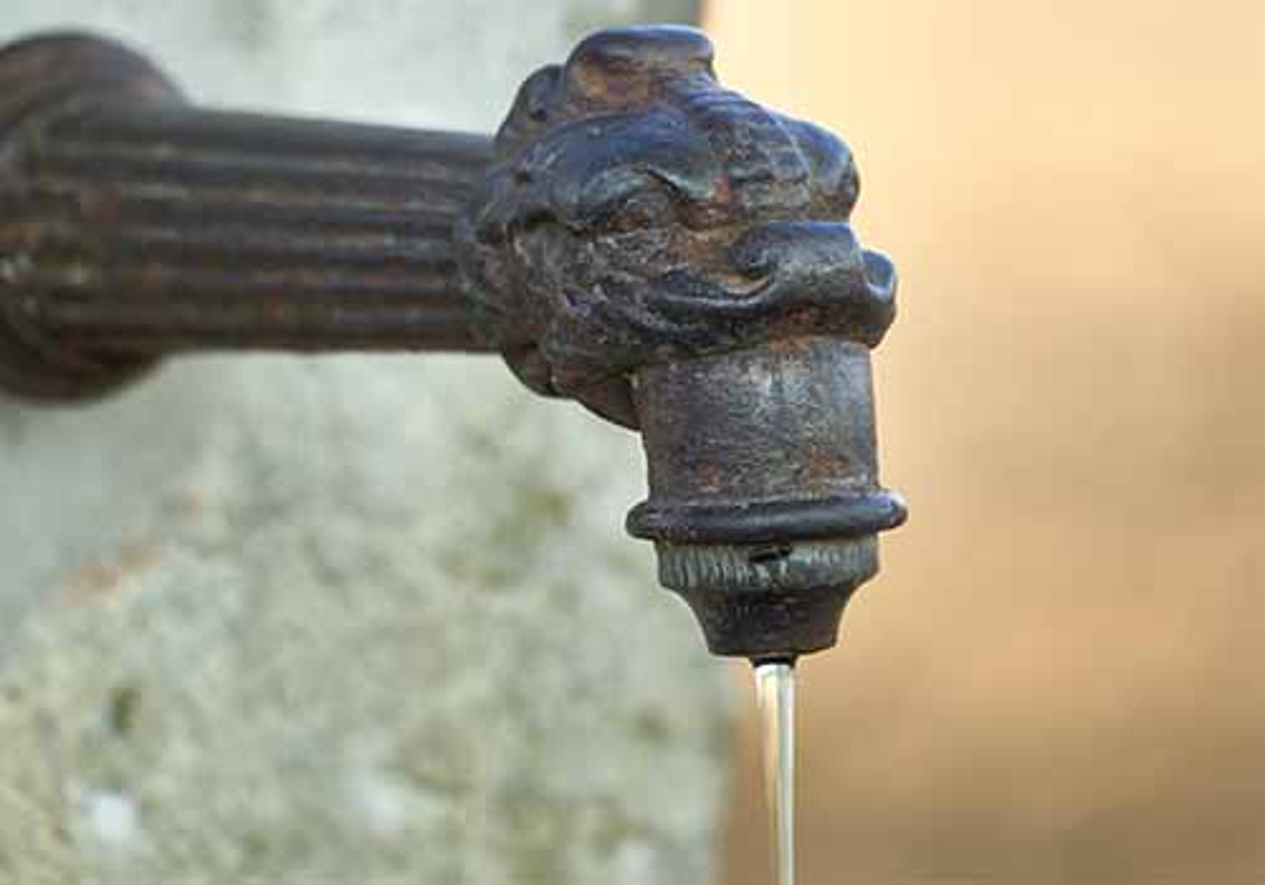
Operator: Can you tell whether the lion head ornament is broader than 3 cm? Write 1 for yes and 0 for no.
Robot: 1
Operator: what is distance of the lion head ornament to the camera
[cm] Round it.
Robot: approximately 99 cm
